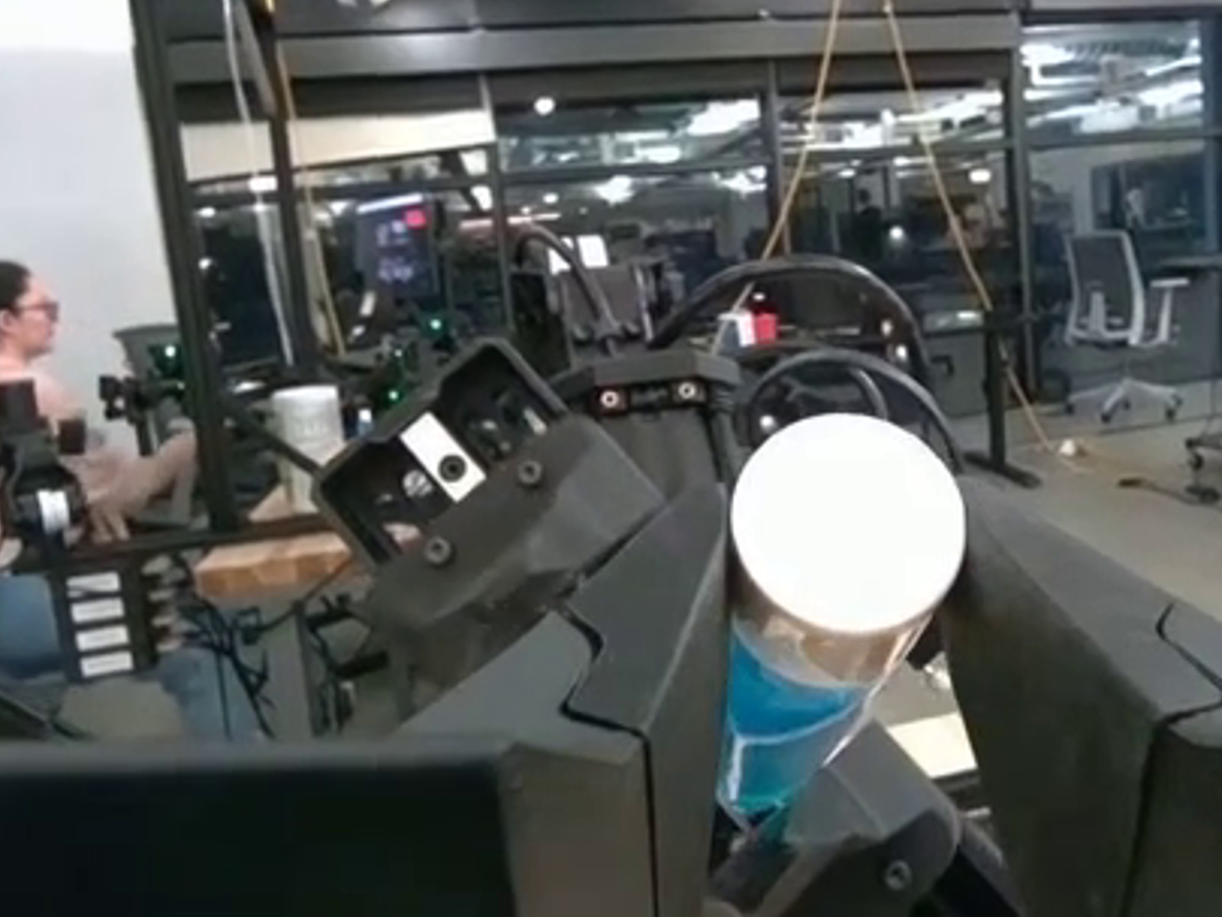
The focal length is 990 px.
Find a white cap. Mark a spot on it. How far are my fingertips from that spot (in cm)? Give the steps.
Where the fingertips would meet: pixel (853, 533), depth ≈ 10.9 cm
White cap: pixel (846, 508), depth ≈ 9.5 cm
Forward = object depth - fingertip depth = 9.5 - 10.9 = -1.4 cm
Right of the fingertips ≈ -0.2 cm
Down from the fingertips ≈ -0.5 cm
Total distance = √(forward² + right² + down²) = √((-1.4)² + (-0.2)² + (-0.5)²) = 1.5 cm
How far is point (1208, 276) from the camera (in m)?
5.282
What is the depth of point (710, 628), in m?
0.080
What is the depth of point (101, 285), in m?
3.570
